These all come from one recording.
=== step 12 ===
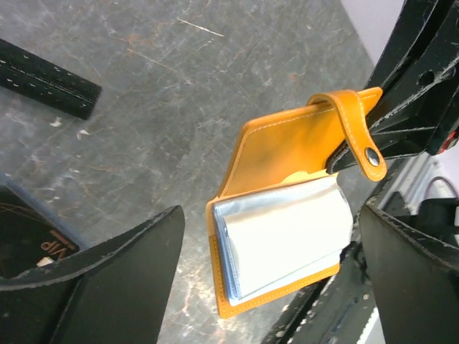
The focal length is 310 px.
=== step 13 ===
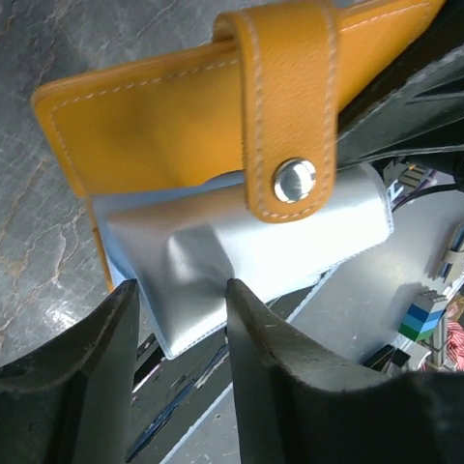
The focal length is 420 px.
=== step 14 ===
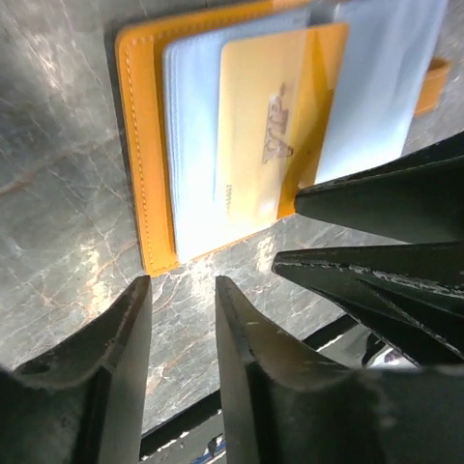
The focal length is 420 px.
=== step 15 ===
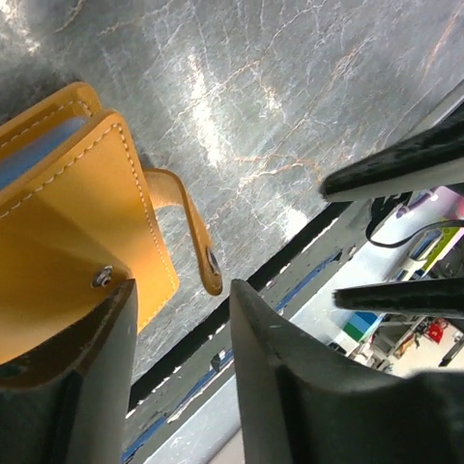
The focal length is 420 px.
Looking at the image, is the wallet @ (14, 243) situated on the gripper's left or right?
left
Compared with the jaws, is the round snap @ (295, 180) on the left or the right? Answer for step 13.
right
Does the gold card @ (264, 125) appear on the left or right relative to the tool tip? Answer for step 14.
right
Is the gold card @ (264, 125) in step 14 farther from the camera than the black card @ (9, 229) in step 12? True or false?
false
